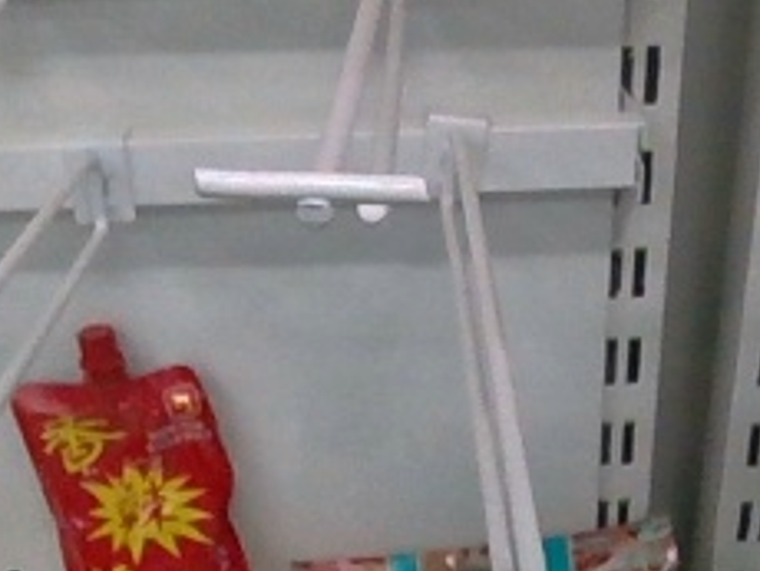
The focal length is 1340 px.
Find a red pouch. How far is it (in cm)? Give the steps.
Position in the image: (130, 457)
Endpoints: (54, 517), (230, 461)
Size in the image = √((230 − 54)² + (517 − 461)²) = 185 px
True size ≈ 9.0 cm
Distance from the camera = focal length × true size ÷ size in the image = 1340 × 9.0 ÷ 185 = 65.2 cm
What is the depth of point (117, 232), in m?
0.588
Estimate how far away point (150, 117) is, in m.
0.556
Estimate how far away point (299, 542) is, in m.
0.684
